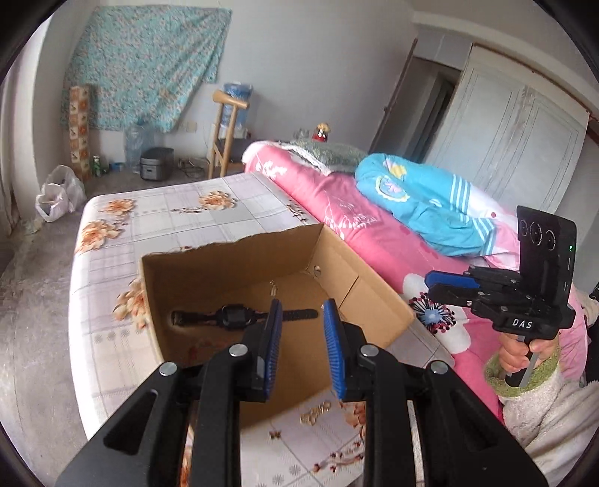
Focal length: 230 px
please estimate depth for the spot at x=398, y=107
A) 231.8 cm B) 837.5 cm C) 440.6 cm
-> A
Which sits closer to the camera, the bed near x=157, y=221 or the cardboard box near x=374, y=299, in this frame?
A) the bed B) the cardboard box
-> B
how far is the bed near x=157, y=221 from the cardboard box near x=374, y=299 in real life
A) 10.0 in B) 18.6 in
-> B
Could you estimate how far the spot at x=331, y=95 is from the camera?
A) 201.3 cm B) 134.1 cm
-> A
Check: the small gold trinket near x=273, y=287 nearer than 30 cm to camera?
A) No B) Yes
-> A
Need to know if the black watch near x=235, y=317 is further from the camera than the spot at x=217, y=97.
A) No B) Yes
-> A
